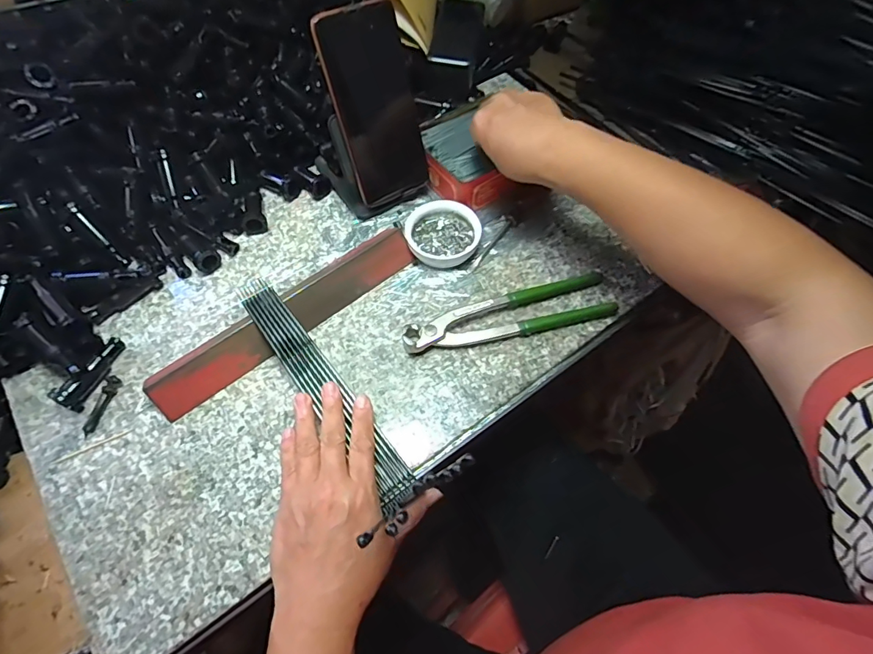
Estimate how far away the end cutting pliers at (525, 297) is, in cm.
43.7
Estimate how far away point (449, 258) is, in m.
0.464
